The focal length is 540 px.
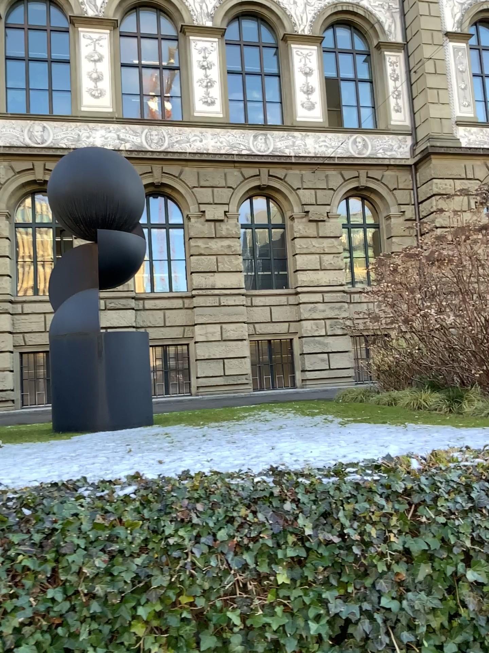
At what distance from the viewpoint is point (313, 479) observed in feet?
7.90

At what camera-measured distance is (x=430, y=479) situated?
8.13 feet

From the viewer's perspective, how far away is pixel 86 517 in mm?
2082

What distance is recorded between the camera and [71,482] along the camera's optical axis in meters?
2.46

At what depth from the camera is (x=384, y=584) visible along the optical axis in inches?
84.3

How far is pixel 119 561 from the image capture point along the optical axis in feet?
6.49

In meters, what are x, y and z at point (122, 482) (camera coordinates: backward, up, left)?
(-2.44, -0.73, 0.55)

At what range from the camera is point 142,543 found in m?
2.03

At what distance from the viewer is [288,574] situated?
2.08 meters

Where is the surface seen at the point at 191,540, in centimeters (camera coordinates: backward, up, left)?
(-207, -85, 20)

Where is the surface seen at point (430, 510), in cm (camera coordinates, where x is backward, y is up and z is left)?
(-234, -83, -81)

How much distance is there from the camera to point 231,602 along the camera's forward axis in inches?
80.5

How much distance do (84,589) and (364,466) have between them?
1.39 meters

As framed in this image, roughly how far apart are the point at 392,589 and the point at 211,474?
91 cm

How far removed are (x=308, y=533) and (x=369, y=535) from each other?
279 millimetres
